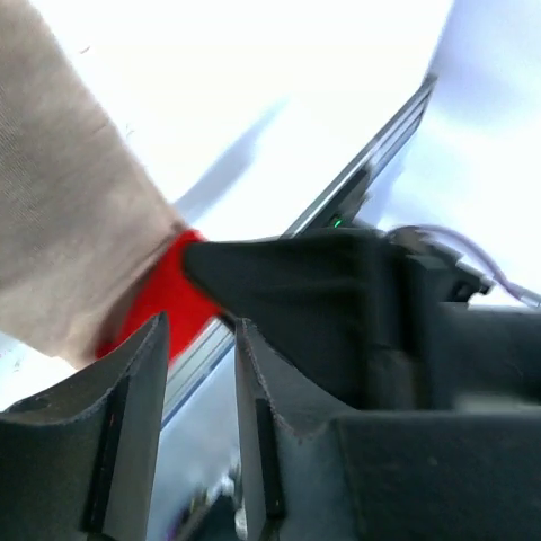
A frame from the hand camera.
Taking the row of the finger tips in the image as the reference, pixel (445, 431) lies below it.
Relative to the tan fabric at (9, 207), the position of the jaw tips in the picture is lower.
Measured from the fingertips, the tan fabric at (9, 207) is 0.075 m away.
